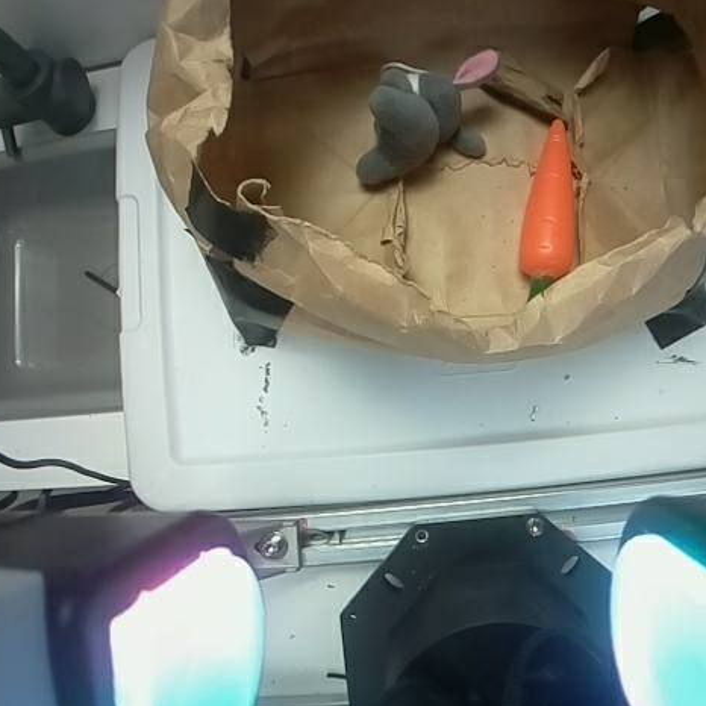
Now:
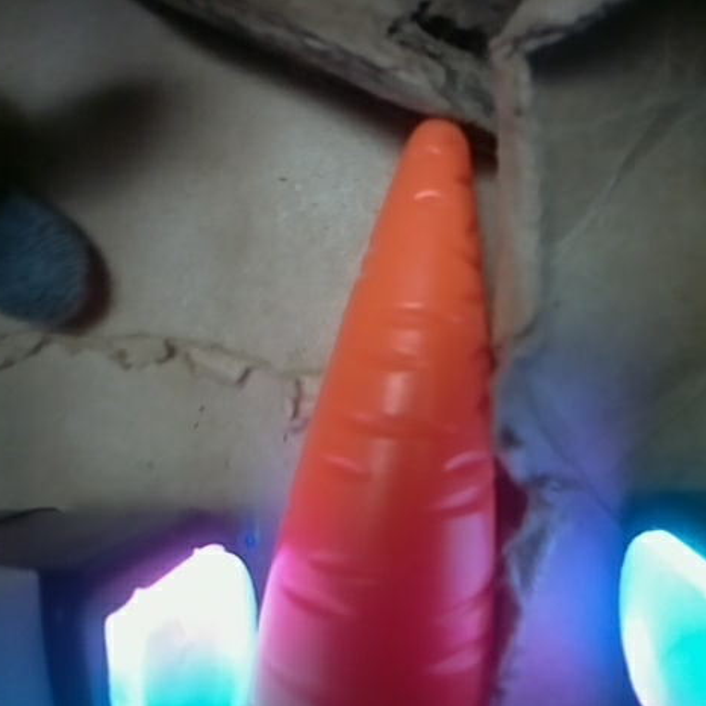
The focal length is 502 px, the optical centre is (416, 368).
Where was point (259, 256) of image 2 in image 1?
[519, 139]
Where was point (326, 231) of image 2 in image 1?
[533, 133]
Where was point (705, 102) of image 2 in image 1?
[607, 99]
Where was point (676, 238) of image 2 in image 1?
[606, 124]
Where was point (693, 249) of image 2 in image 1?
[609, 126]
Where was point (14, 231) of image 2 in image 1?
[469, 134]
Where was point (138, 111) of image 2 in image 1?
[487, 111]
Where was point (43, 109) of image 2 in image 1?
[463, 111]
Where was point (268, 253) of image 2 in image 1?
[521, 139]
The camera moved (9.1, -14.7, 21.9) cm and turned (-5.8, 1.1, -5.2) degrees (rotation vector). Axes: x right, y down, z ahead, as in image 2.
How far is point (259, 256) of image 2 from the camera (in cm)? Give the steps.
Match in image 1: (519, 139)
Lens distortion: small
Without the rotation = (519, 139) rotated by (5.8, -1.1, 5.2) degrees = (538, 86)
Disparity in x = 538 − 259 = 279 px
Pixels from centre = 538 − 416 = 122 px
Depth = (focal length × move right − pixels from centre × move ahead) ÷ disparity = (502 × 9.1 − 122 × 21.9) ÷ 279 = (4568.2 − 2671.8) ÷ 279 = 1896.4 ÷ 279 = 6.8 cm
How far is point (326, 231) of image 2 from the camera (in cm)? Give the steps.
Match in image 1: (533, 133)
Lens distortion: small
Without the rotation = (533, 133) rotated by (5.8, -1.1, 5.2) degrees = (553, 81)
Disparity in x = 553 − 326 = 227 px
Pixels from centre = 553 − 416 = 137 px
Depth = (focal length × move right − pixels from centre × move ahead) ÷ disparity = (502 × 9.1 − 137 × 21.9) ÷ 227 = (4568.2 − 3000.3) ÷ 227 = 1567.9 ÷ 227 = 6.9 cm
